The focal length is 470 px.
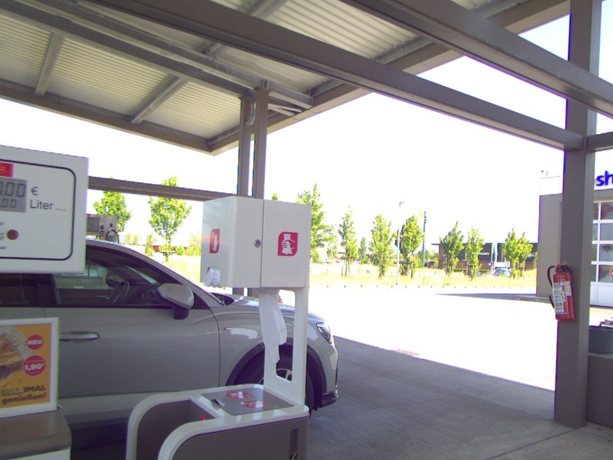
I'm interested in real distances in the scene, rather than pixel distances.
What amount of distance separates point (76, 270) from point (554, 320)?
14.0 ft

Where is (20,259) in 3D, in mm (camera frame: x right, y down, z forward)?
(-720, 73, 1166)

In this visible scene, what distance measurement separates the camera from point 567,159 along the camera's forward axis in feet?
14.5

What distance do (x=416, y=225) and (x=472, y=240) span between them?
25.1 feet

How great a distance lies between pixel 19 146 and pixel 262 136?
94cm

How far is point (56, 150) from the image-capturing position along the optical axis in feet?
4.62

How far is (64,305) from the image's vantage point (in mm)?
2803

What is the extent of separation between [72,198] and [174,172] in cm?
2360

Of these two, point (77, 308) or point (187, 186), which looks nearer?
point (77, 308)

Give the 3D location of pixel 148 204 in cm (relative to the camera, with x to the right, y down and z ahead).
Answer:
(-805, -122, 2384)

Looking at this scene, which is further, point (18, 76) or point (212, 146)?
point (212, 146)

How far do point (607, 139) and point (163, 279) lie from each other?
387cm

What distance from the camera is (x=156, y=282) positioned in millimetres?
3076

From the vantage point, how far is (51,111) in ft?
4.72

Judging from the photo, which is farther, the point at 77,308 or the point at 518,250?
the point at 518,250

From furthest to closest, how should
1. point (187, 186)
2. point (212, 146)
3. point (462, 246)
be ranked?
1. point (462, 246)
2. point (212, 146)
3. point (187, 186)

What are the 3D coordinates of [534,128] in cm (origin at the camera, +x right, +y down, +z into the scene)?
(188, -80, 396)

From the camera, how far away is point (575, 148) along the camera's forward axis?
436 cm

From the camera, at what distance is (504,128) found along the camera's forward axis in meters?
3.90

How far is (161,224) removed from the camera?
79.6 feet

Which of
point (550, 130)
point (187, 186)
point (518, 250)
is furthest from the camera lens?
point (518, 250)

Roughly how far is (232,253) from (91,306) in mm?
1440

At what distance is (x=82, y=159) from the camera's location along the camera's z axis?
1482 mm
